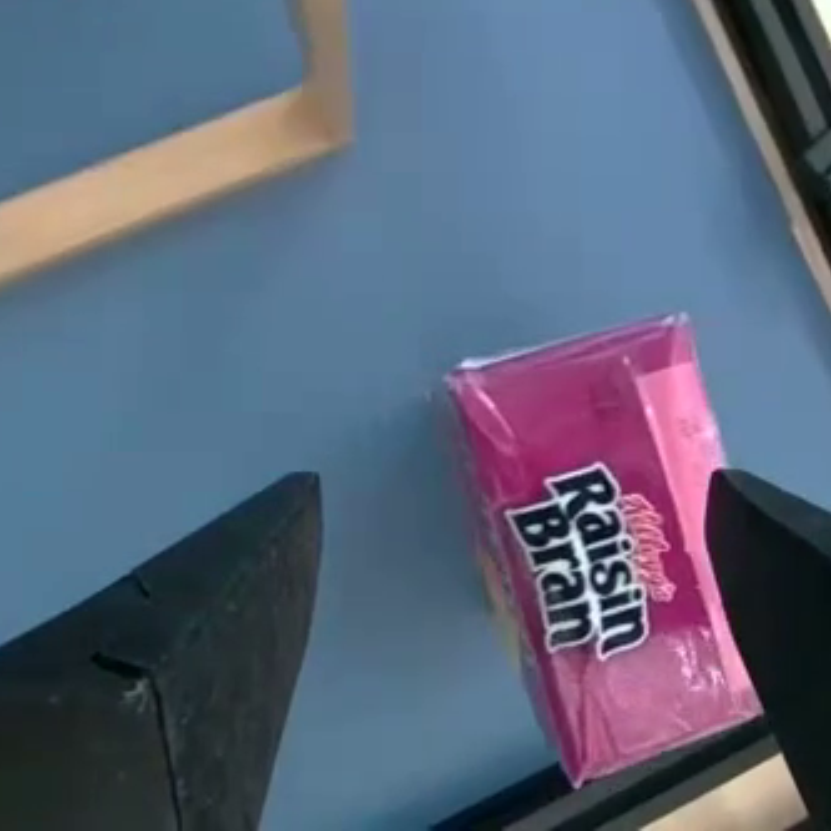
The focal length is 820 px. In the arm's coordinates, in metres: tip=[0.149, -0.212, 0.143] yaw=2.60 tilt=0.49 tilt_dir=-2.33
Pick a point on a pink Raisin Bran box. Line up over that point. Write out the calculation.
Pink Raisin Bran box: pixel (592, 442)
Going straight down, the gripper lands at: (505, 517)
Offset right in the picture ≈ 0.014 m
Offset up in the picture ≈ 0.012 m
Picture right, in the arm's axes = (cos(yaw), sin(yaw)) = (cos(2.60), sin(2.60)) = (-0.857, 0.516)
Picture up, in the arm's axes = (-sin(yaw), cos(yaw)) = (-0.516, -0.857)
Move = offset right * picture right + offset up * picture up = 0.014 * (-0.857, 0.516) + 0.012 * (-0.516, -0.857) = (-0.018, -0.003) m
New position = tip + move = (0.149, -0.212) + (-0.018, -0.003) = (0.131, -0.215) m
Distance to move = sqrt((-0.018)^2 + (-0.003)^2) = 0.018 m
Already lined up (within 0.02 m)? 0.018 < 0.02, so yes
